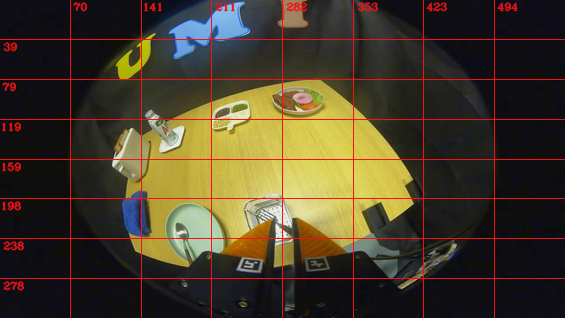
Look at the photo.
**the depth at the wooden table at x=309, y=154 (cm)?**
41.5

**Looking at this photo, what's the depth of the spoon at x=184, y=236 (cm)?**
26.5

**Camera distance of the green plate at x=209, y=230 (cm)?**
28.7

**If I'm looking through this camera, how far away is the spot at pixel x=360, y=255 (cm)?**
6.0

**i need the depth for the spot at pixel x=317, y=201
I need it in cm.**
33.6

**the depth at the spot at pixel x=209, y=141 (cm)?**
45.3

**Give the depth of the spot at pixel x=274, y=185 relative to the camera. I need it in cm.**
36.7

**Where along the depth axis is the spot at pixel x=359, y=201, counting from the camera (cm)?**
32.3

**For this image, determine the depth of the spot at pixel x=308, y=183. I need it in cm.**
36.6

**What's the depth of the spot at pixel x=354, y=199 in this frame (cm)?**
32.9

